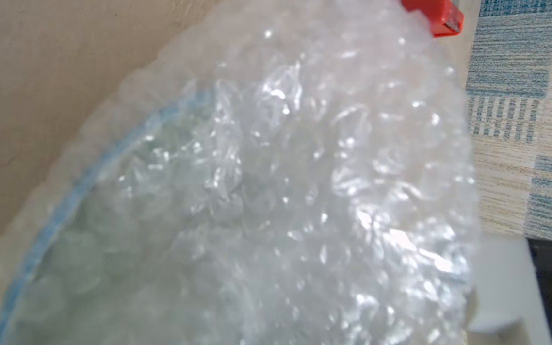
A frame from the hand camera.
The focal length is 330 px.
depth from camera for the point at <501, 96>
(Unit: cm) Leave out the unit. 63.9
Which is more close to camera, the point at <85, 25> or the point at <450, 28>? point at <85, 25>
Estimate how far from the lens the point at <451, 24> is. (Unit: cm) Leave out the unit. 20.6
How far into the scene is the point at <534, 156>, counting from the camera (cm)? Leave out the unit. 61.4
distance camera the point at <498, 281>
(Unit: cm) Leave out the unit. 12.5
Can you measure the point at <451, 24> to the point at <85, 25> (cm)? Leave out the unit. 20.5
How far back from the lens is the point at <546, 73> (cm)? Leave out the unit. 60.1
